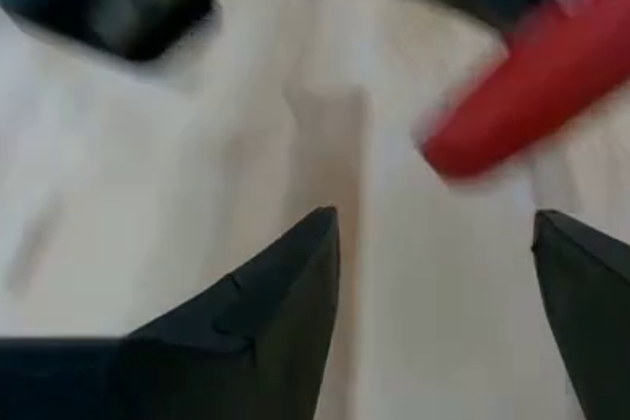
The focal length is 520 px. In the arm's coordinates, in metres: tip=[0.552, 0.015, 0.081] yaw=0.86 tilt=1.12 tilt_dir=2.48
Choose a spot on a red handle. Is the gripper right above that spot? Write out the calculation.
Red handle: at (580, 52)
Going straight down, the gripper lands at: (445, 376)
Offset right in the image ≈ 0.024 m
Offset up in the image ≈ 0.007 m
Image right, in the arm's axes = (cos(yaw), sin(yaw)) = (cos(0.86), sin(0.86)) = (0.652, 0.758)
Image up, in the arm's axes = (-sin(yaw), cos(yaw)) = (-0.758, 0.652)
Move = offset right × image right + offset up × image up = 0.024 × (0.652, 0.758) + 0.007 × (-0.758, 0.652) = (0.010, 0.023) m
Goal = tip + move = (0.552, 0.015) + (0.010, 0.023) = (0.562, 0.038) m
Distance to move = √(0.010² + 0.023²) = 0.025 m
Lined up (within 0.02 m)? 0.025 ≥ 0.02, so no
